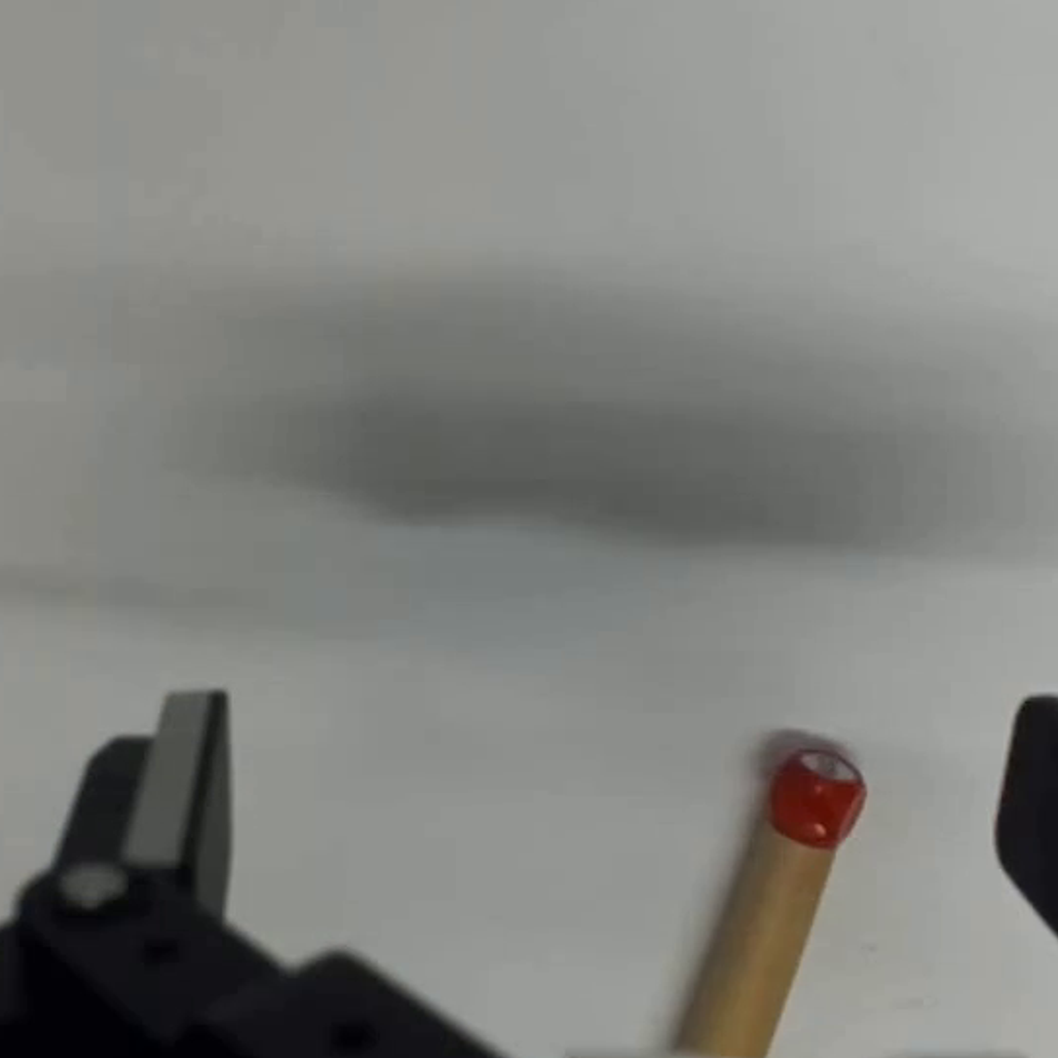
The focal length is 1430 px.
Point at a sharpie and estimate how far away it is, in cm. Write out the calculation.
Location: (755, 942)
Endpoints: (725, 888), (815, 921)
Size in pixels = √((815 - 725)² + (921 - 888)²) = 96 px
Physical size ≈ 1.5 cm
Distance from the camera = focal length · physical size / size in pixels = 1430 · 1.5 / 96 = 22.3 cm
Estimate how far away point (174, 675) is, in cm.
25.0
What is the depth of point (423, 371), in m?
0.22
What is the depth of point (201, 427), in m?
0.23
